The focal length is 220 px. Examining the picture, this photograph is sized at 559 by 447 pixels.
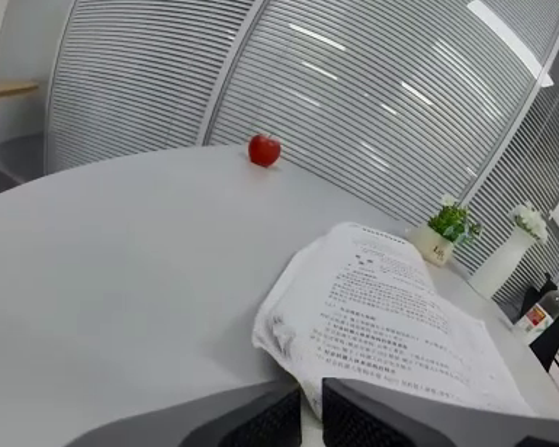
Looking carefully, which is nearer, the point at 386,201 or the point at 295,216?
the point at 295,216

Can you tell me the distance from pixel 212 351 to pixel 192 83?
1.047m

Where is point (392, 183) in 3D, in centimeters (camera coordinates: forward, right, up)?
(85.7, 46.8, 18.4)

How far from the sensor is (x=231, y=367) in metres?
0.105

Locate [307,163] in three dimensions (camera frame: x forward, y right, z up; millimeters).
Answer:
(899, 108, 248)

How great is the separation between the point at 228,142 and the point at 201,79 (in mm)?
291

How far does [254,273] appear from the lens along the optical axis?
187 millimetres

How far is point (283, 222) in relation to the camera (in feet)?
1.019

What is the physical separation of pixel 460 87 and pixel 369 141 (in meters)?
0.458

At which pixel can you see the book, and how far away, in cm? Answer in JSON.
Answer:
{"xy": [389, 311], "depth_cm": 14.1}

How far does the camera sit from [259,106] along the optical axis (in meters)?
0.857

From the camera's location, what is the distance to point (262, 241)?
0.787 ft

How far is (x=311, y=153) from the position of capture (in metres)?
0.882

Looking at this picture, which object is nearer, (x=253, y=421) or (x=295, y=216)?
(x=253, y=421)

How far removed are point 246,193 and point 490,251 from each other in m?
1.249

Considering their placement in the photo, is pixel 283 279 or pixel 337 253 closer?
pixel 283 279

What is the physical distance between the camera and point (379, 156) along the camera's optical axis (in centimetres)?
83.3

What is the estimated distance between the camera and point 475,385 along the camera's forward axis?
123 mm
